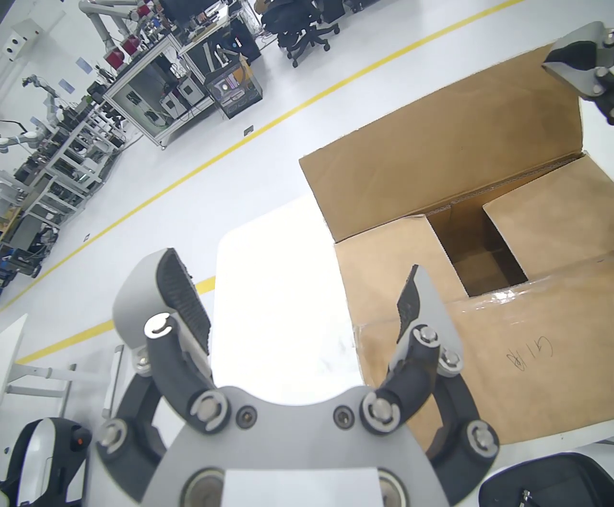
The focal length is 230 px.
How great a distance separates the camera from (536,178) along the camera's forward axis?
0.245m

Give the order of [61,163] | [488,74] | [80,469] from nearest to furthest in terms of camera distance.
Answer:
[488,74] < [80,469] < [61,163]

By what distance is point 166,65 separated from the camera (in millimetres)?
2819

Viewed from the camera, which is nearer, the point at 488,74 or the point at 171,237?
the point at 488,74

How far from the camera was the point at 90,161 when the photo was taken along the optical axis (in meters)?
3.740

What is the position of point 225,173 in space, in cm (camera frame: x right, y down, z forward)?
(-66.6, -74.6, 207.2)

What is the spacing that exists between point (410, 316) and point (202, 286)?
5.320 feet

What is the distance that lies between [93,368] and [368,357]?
2355mm

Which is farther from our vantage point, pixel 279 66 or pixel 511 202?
pixel 279 66

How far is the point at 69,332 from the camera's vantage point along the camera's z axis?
2107 millimetres

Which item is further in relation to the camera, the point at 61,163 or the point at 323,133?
the point at 61,163

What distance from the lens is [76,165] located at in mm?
3560

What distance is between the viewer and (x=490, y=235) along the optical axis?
332 millimetres

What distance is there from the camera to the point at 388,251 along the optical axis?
0.914 ft

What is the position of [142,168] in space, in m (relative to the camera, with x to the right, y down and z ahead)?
(-2.239, -1.244, 3.191)

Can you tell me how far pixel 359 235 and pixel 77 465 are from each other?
2.111 m

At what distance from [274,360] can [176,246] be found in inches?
70.03

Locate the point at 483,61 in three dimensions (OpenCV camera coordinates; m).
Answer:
(1.175, -1.232, 1.320)

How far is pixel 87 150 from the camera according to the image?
382.6 cm

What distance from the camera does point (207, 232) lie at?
180.0 centimetres

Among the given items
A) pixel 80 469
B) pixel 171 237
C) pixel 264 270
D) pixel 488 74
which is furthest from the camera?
pixel 171 237

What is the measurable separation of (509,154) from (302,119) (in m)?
1.965

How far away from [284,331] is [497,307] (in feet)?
1.177
